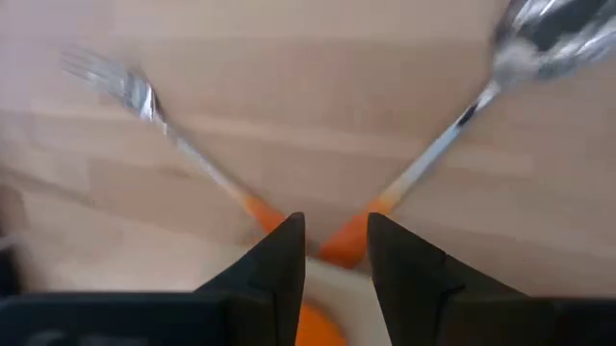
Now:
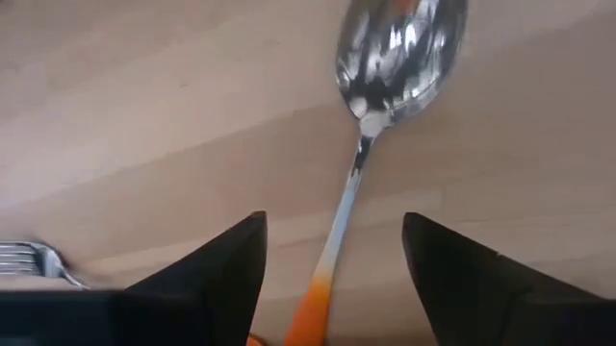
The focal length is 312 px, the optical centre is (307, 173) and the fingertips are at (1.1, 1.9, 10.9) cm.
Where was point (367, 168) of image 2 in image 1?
[472, 123]
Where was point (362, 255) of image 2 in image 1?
[434, 192]
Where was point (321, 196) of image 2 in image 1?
[423, 128]
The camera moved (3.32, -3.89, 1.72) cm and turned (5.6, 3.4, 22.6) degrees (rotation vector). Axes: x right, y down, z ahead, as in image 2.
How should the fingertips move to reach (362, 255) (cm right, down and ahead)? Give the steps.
In image 1: (434, 192)
Lens distortion: small
Corrected for the turn = (434, 192) rotated by (-5.6, -3.4, -22.6) degrees = (417, 175)
Parallax in y = 175 - 255 = -80 px
Pixels from centre = 175 - 173 = 2 px
Depth = (focal length · move down - pixels from centre · move ahead) / parallax = (312 · (-3.89) - 2 · 1.72) / (-80) = (-1213.68 - 3.44) / (-80) = -1217.12 / (-80) = 15.2 cm
Right of the camera = (x - centre x) · depth / focal length = (362 - 307) · 15.2 / 312 = 2.7 cm
Down from the camera = (y - centre y) · depth / focal length = (255 - 173) · 15.2 / 312 = 4.0 cm
From the fingertips = (right, down, depth) - fingertips = (2.7, 4.0, 15.2) - (1.1, 1.9, 10.9) = (1.6, 2.1, 4.3) cm
Between the fingers? no
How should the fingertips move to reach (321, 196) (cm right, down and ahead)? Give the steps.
In image 1: (423, 128)
Lens distortion: small
Corrected for the turn = (423, 128) rotated by (-5.6, -3.4, -22.6) degrees = (382, 122)
Parallax in y = 122 - 196 = -74 px
Pixels from centre = 122 - 173 = -51 px
Depth = (focal length · move down - pixels from centre · move ahead) / parallax = (312 · (-3.89) - (-51) · 1.72) / (-74) = (-1213.68 - (-87.72)) / (-74) = -1125.96 / (-74) = 15.2 cm
Right of the camera = (x - centre x) · depth / focal length = (321 - 307) · 15.2 / 312 = 0.7 cm
Down from the camera = (y - centre y) · depth / focal length = (196 - 173) · 15.2 / 312 = 1.1 cm
From the fingertips = (right, down, depth) - fingertips = (0.7, 1.1, 15.2) - (1.1, 1.9, 10.9) = (-0.4, -0.8, 4.3) cm
Between the fingers? no
